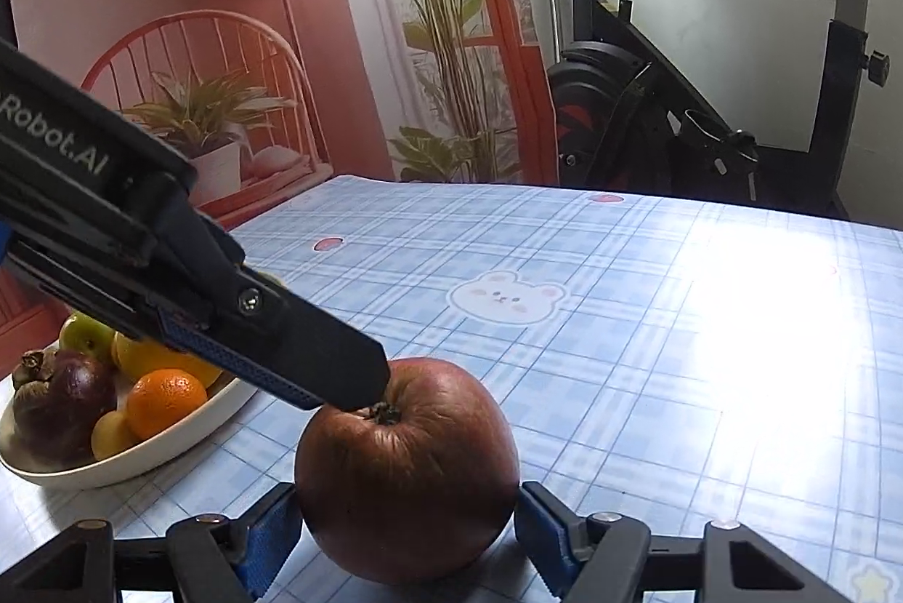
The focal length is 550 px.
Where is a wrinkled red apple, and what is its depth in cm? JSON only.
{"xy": [407, 486], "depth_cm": 11.8}
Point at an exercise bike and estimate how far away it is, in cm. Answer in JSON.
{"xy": [636, 129], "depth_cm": 96.3}
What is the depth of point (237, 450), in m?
0.23
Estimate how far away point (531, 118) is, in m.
1.03
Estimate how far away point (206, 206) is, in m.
0.86
